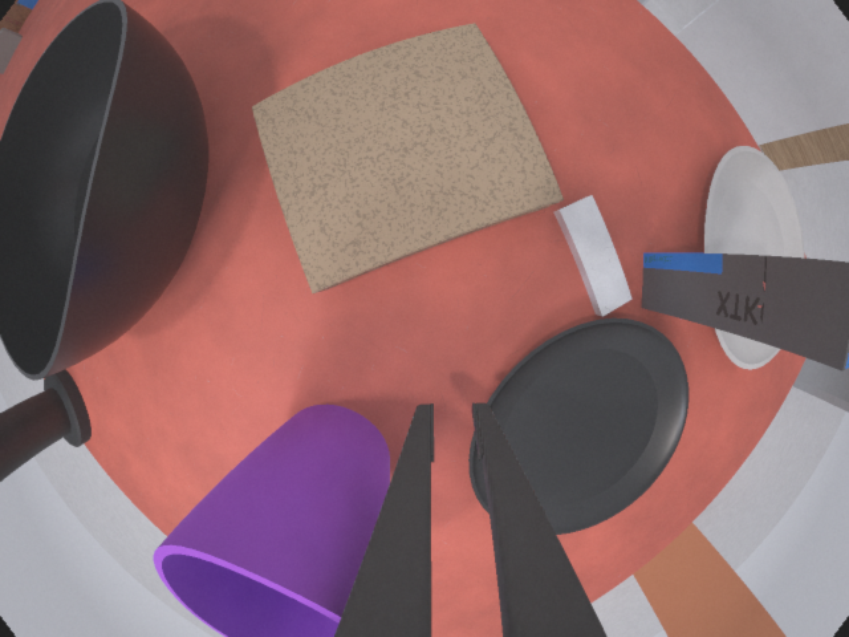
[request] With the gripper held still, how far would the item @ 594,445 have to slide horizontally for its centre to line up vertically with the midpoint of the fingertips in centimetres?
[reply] 10.2
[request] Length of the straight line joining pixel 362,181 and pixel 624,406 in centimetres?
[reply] 20.2
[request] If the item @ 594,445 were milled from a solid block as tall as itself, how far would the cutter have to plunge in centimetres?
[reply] 1.2
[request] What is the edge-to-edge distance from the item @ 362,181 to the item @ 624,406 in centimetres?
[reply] 6.3
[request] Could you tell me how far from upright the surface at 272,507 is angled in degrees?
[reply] 2
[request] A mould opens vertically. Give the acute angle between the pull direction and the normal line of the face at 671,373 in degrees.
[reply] 34
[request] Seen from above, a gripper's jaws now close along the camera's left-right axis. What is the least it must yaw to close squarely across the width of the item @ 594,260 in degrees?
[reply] 32
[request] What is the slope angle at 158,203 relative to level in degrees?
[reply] 82
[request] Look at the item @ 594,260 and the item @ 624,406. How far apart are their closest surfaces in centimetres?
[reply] 0.4
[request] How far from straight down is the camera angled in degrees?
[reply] 10
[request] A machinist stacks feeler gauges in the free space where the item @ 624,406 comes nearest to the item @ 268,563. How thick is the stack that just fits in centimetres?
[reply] 4.5
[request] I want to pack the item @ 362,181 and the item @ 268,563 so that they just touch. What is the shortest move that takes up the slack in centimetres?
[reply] 6.5
